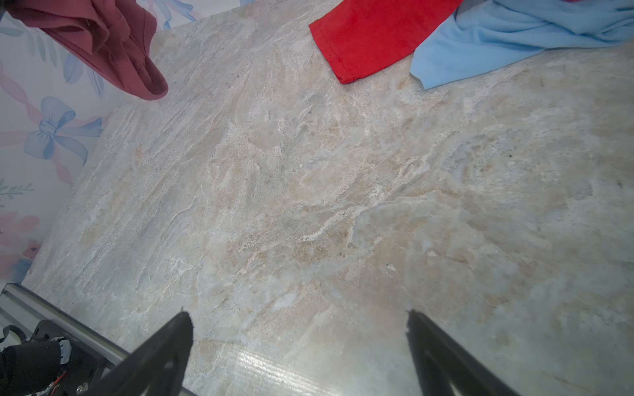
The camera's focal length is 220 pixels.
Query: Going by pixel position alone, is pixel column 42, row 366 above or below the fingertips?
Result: below
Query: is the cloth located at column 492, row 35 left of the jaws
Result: no
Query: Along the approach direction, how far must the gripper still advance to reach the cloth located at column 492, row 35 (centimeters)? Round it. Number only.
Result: 26
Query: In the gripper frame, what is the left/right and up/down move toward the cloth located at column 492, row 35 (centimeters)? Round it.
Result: right: 23 / up: 13
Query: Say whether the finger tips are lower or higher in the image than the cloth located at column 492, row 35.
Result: lower
